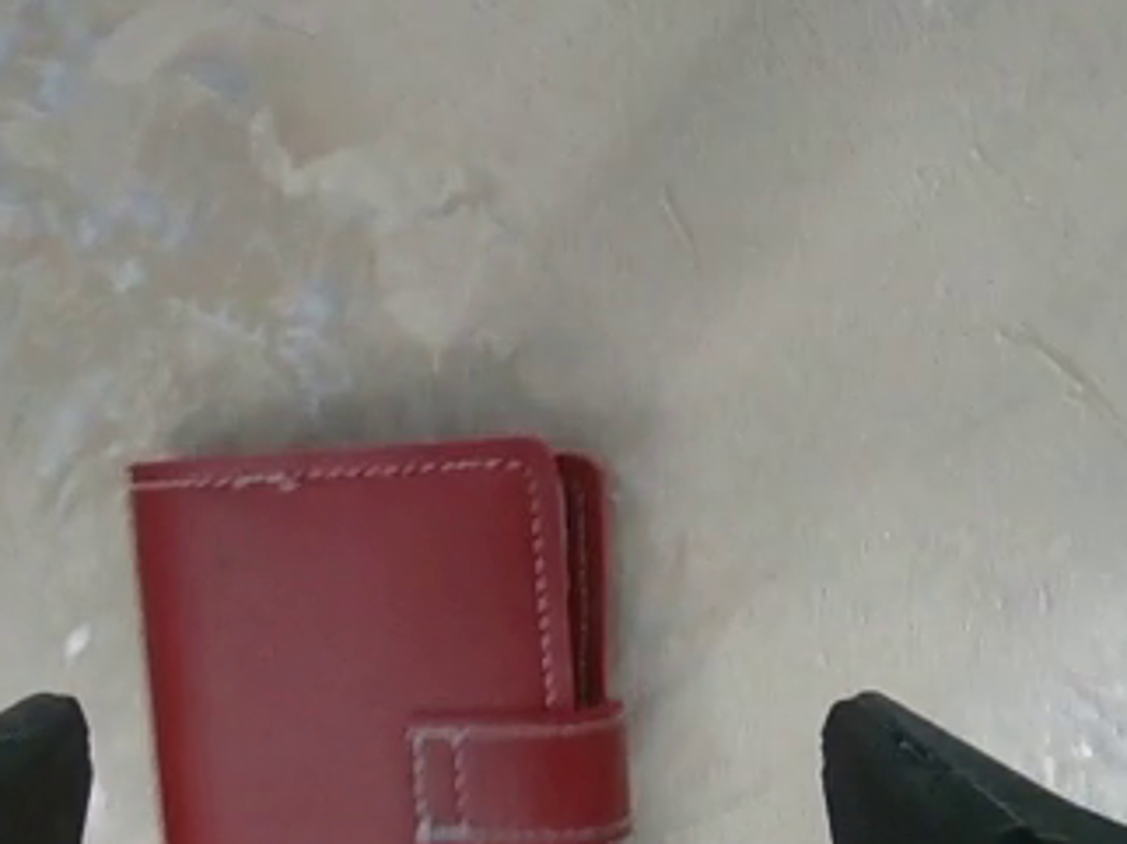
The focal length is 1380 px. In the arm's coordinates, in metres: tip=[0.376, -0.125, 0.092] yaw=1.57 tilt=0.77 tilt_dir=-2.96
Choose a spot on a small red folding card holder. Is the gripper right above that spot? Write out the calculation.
Small red folding card holder: pixel (390, 737)
Where the gripper would land: (524, 629)
Offset right in the image ≈ -0.021 m
Offset up in the image ≈ -0.018 m
Image right, in the arm's axes = (cos(yaw), sin(yaw)) = (cos(1.57), sin(1.57)) = (0.001, 1.000)
Image up, in the arm's axes = (-sin(yaw), cos(yaw)) = (-1.000, 0.001)
Move = offset right * image right + offset up * image up = -0.021 * (0.001, 1.000) + (-0.018) * (-1.000, 0.001) = (0.018, -0.021) m
Goal = tip + move = (0.376, -0.125) + (0.018, -0.021) = (0.394, -0.146) m
Distance to move = sqrt(0.018^2 + (-0.021)^2) = 0.028 m
Lined up (within 0.02 m)? 0.028 >= 0.02, so no
